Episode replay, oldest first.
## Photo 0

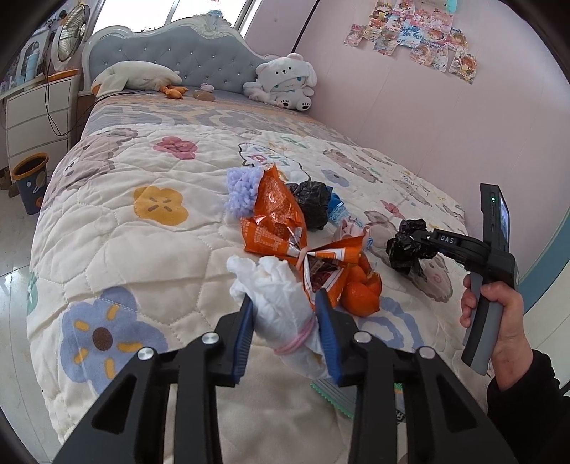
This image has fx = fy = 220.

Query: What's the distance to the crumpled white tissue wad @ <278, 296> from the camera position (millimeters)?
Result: 106 mm
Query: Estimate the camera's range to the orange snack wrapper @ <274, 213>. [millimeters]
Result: 213 mm
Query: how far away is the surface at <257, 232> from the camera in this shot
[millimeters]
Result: 199 mm
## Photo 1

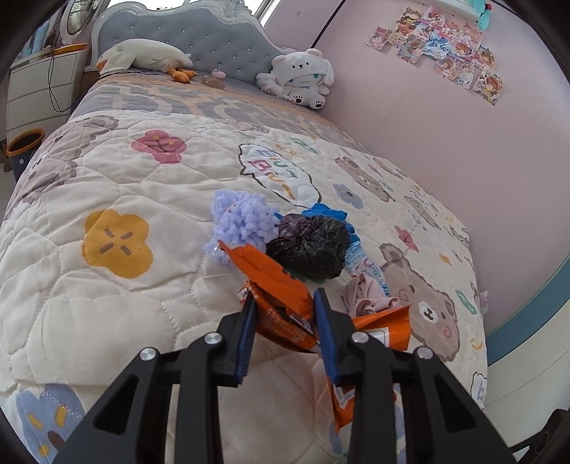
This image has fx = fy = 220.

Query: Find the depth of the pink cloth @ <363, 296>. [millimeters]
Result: 199 mm
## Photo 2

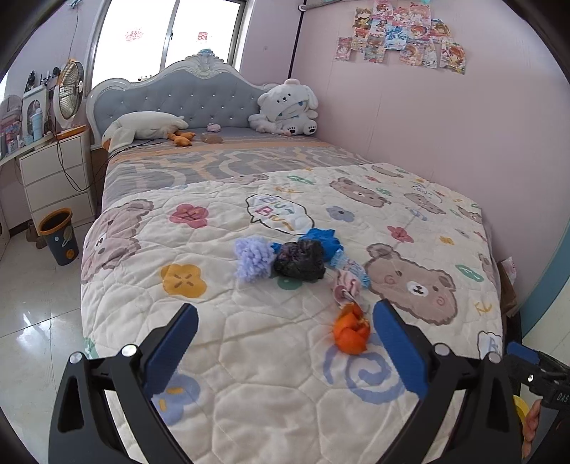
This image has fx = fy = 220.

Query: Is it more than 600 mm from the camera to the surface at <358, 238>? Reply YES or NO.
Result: NO
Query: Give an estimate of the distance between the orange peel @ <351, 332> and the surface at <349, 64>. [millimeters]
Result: 2213 mm
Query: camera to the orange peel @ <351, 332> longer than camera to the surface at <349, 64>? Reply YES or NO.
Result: NO
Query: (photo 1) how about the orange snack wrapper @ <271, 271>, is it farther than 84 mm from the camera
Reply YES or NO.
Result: YES
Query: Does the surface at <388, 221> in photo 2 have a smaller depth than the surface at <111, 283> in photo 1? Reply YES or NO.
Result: NO
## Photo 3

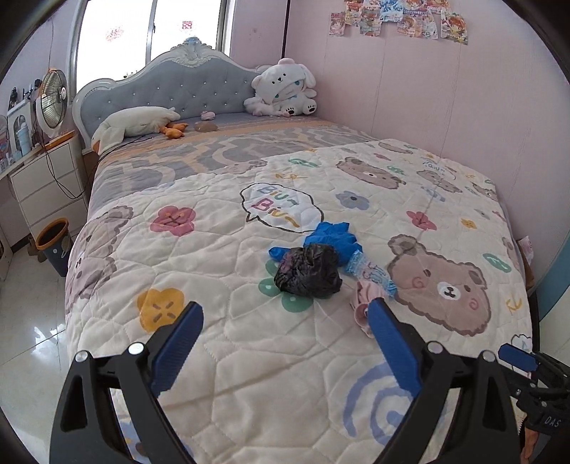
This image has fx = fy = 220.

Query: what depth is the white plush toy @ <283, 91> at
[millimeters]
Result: 1628 mm
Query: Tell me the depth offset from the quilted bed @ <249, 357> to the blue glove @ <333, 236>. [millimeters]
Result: 128 mm
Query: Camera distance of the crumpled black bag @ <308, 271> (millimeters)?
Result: 231 mm
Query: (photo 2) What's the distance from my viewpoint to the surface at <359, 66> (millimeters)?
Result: 1404 mm
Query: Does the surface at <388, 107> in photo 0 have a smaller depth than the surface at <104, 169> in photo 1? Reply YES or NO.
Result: NO
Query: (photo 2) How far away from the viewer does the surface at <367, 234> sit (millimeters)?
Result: 499 mm
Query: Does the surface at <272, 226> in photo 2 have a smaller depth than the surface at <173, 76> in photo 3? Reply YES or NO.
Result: YES
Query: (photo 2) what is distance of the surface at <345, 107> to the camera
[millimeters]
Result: 1690 mm
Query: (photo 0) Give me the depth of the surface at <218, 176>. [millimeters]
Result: 307 mm
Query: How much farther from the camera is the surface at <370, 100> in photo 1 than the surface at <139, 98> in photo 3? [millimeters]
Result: 356 mm
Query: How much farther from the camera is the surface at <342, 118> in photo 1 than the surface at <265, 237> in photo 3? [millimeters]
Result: 1353 mm
